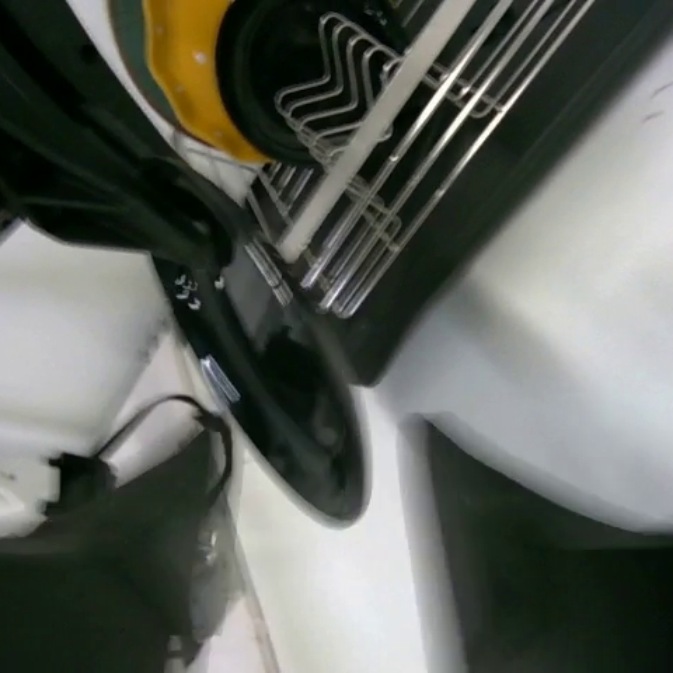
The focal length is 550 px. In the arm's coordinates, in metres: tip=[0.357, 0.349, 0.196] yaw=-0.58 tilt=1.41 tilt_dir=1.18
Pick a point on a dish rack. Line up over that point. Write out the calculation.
Dish rack: pixel (344, 216)
Going straight down, the gripper lands at: (636, 508)
Offset right in the picture ≈ -0.140 m
Offset up in the picture ≈ 0.236 m
Picture right, in the arm's axes = (cos(yaw), sin(yaw)) = (cos(-0.58), sin(-0.58)) = (0.836, -0.548)
Picture up, in the arm's axes = (-sin(yaw), cos(yaw)) = (0.548, 0.836)
Move = offset right × picture right + offset up × picture up = -0.140 × (0.836, -0.548) + 0.236 × (0.548, 0.836) = (0.012, 0.274) m
Goal = tip + move = (0.357, 0.349) + (0.012, 0.274) = (0.369, 0.623) m
Length of the move = √(0.012² + 0.274²) = 0.274 m
Lined up to begin with (within 0.02 m)? 0.274 ≥ 0.02, so no
